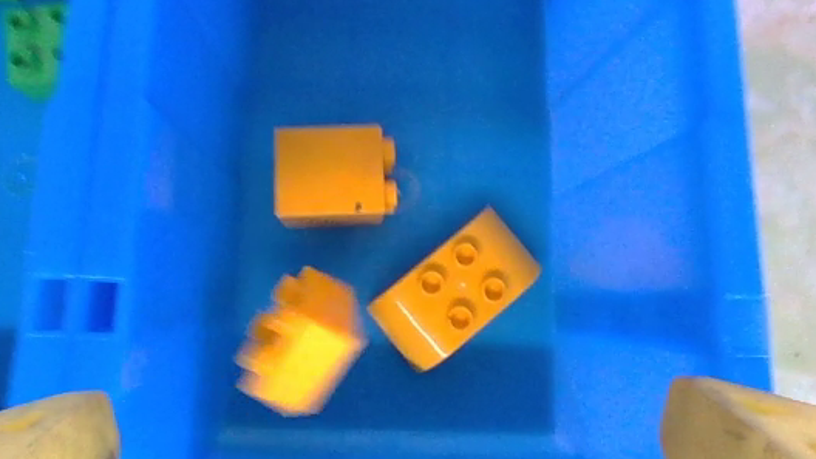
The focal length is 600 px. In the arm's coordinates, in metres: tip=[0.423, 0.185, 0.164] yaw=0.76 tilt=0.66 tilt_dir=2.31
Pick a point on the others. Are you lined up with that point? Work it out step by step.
Others: at (329, 176)
Going straight down, the gripper lands at: (380, 358)
Gap right in the image ≈ -0.016 m
Gap up in the image ≈ 0.064 m
Image right, in the arm's axes = (cos(yaw), sin(yaw)) = (cos(0.76), sin(0.76)) = (0.725, 0.689)
Image up, in the arm's axes = (-sin(yaw), cos(yaw)) = (-0.689, 0.725)
Move = gap right × image right + gap up × image up = -0.016 × (0.725, 0.689) + 0.064 × (-0.689, 0.725) = (-0.056, 0.035) m
Target = tip + move = (0.423, 0.185) + (-0.056, 0.035) = (0.367, 0.220) m
Length of the move = √((-0.056)² + 0.035²) = 0.066 m
Lined up (within 0.02 m)? 0.066 ≥ 0.02, so no
